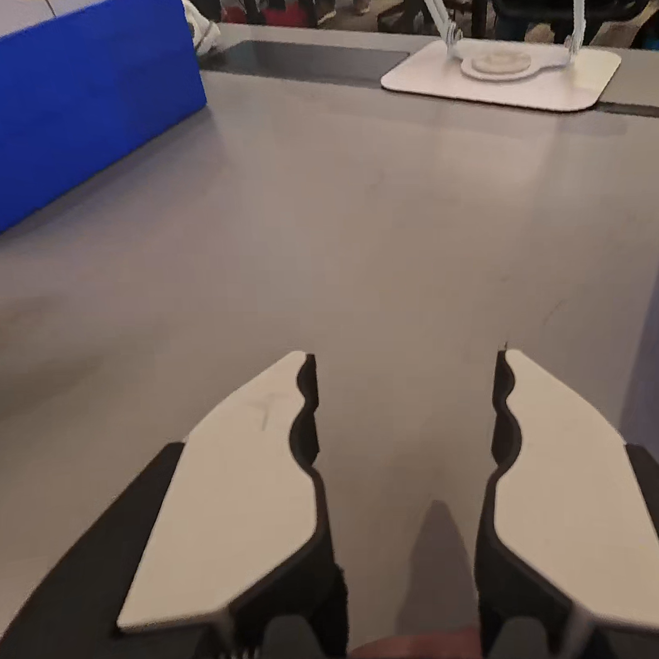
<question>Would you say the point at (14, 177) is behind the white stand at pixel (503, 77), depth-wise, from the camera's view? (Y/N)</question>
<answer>N</answer>
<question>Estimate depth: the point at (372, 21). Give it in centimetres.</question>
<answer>327.9 cm</answer>
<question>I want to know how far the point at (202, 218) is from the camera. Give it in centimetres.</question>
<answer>37.9 cm</answer>
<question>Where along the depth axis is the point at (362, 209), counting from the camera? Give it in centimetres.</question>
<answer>34.9 cm</answer>
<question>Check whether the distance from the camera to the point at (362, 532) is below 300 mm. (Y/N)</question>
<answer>Y</answer>
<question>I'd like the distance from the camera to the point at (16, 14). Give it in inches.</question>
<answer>17.8 in</answer>
